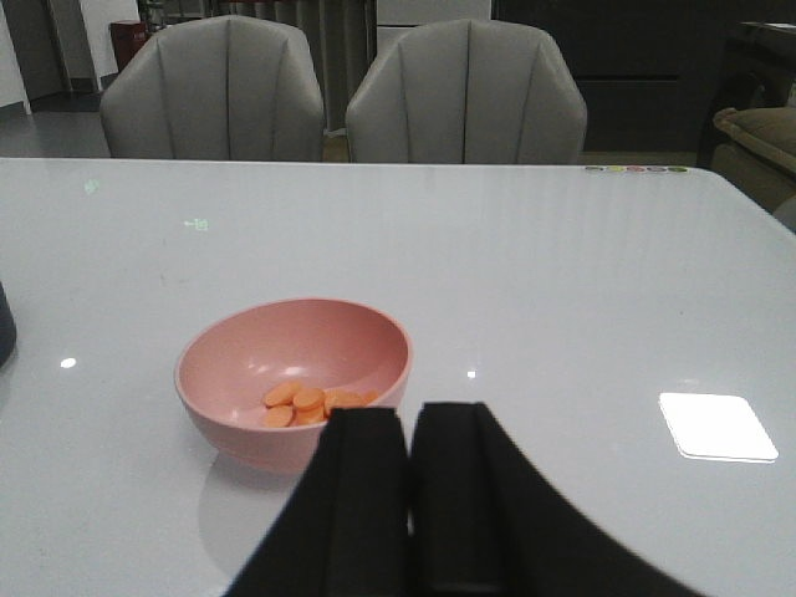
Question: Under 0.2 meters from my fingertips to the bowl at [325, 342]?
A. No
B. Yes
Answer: A. No

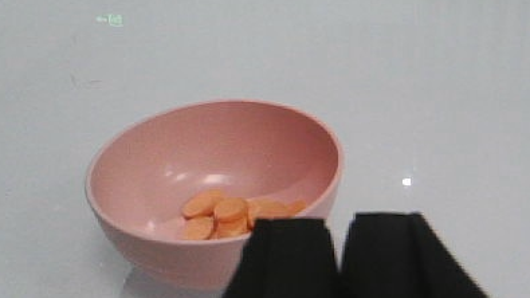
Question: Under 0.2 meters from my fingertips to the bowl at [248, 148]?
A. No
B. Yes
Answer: A. No

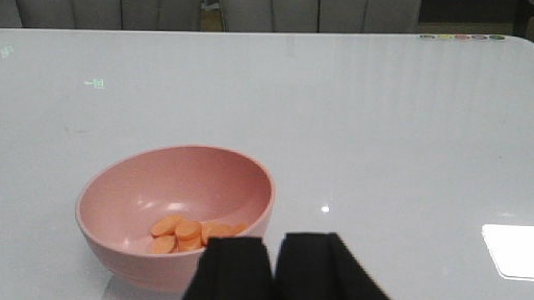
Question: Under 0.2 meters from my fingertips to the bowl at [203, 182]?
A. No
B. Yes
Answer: A. No

